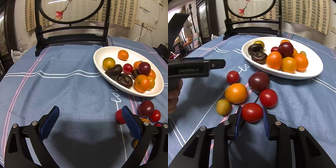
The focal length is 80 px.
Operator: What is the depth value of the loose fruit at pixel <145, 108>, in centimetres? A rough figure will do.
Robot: I'd estimate 12 centimeters.
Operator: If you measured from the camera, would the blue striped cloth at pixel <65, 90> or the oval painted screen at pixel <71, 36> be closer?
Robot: The blue striped cloth is closer.
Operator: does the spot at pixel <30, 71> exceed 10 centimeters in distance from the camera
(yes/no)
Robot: Yes.
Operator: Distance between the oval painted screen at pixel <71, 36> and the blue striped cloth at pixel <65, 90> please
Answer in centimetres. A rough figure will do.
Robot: The distance is about 29 centimeters.
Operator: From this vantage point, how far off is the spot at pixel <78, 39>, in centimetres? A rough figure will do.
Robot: Depth: 35 centimeters.
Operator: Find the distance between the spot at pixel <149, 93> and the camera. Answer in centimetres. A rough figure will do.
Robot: It's 16 centimeters away.
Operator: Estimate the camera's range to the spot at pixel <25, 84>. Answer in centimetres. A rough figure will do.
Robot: The spot at pixel <25, 84> sits about 20 centimeters away.
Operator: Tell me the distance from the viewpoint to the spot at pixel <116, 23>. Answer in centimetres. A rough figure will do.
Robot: I'd estimate 63 centimeters.
